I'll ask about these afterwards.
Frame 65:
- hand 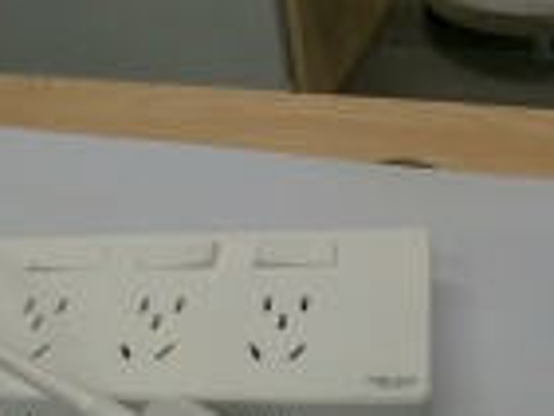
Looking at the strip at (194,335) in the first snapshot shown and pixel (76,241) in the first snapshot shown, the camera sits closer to the strip at (194,335) in the first snapshot shown.
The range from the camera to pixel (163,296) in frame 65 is 0.300 m.
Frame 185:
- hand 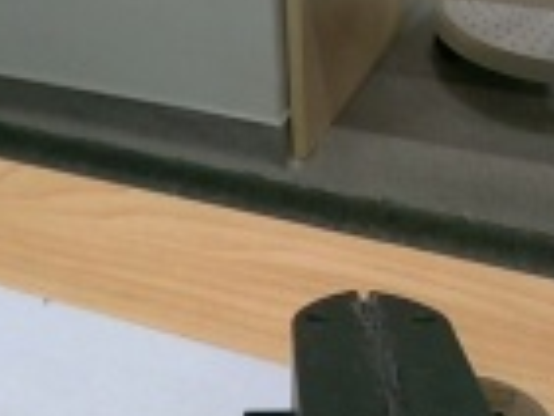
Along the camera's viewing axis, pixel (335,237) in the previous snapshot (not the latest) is 0.315 m out.
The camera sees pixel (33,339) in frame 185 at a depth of 0.276 m.
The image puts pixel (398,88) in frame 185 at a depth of 1.748 m.
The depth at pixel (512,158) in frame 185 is 1.523 m.
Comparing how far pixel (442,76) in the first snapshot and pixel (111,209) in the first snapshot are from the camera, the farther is pixel (442,76) in the first snapshot.
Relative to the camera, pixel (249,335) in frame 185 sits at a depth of 0.307 m.
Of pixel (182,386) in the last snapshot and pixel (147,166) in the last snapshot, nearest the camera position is pixel (182,386) in the last snapshot.
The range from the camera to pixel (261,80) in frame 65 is 1.659 m.
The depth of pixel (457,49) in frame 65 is 1.890 m.
